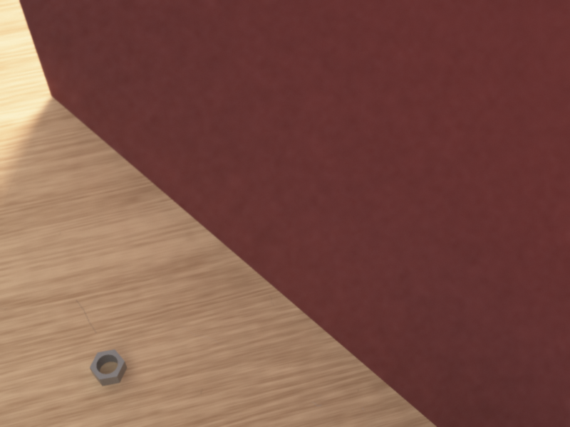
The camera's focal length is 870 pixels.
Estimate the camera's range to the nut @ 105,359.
28.0 centimetres.
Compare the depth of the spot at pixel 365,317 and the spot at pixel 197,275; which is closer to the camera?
The spot at pixel 365,317.
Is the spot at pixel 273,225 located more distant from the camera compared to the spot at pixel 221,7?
Yes.
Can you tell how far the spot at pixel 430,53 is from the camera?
16.4 centimetres.
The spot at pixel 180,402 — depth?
27.4 centimetres.
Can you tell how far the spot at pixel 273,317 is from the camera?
29.1 centimetres.
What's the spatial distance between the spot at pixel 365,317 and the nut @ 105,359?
8.6 centimetres.
